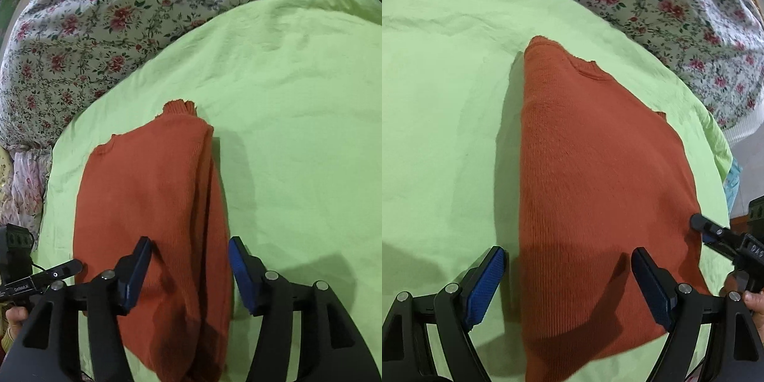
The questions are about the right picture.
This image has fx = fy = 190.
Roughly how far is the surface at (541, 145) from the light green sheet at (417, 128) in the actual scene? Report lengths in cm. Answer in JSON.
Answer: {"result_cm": 8.8}
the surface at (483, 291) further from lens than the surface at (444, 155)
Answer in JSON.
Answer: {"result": false}
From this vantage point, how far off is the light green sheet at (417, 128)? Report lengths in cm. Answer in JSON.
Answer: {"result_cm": 9.1}
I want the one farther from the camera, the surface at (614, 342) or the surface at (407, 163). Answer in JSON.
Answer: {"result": "surface at (614, 342)"}
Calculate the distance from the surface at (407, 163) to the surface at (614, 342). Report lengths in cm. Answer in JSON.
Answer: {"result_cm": 19.7}
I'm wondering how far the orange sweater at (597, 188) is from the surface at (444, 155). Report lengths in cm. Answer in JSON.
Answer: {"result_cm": 10.4}
